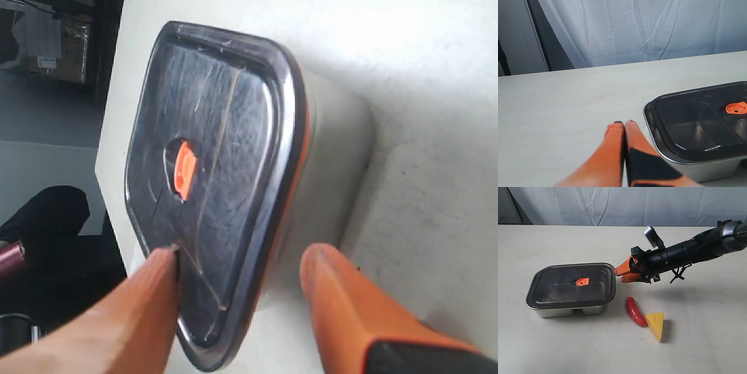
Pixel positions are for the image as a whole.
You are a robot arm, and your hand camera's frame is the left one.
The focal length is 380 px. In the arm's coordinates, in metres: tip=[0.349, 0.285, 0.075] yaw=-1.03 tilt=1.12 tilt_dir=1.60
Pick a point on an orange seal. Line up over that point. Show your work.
Orange seal: pixel (301, 156)
Spot straight below the gripper: (430, 260)
Gap right in the image ≈ -0.006 m
Gap up in the image ≈ 0.040 m
Image right, in the arm's axes = (cos(yaw), sin(yaw)) = (cos(-1.03), sin(-1.03)) = (0.515, -0.857)
Image up, in the arm's axes = (-sin(yaw), cos(yaw)) = (0.857, 0.515)
Move = gap right · image right + gap up · image up = -0.006 · (0.515, -0.857) + 0.040 · (0.857, 0.515) = (0.031, 0.026) m
Target = tip + move = (0.349, 0.285) + (0.031, 0.026) = (0.380, 0.311) m
Distance to move = √(0.031² + 0.026²) = 0.040 m
Lined up before moving (within 0.02 m)? 0.040 ≥ 0.02, so no
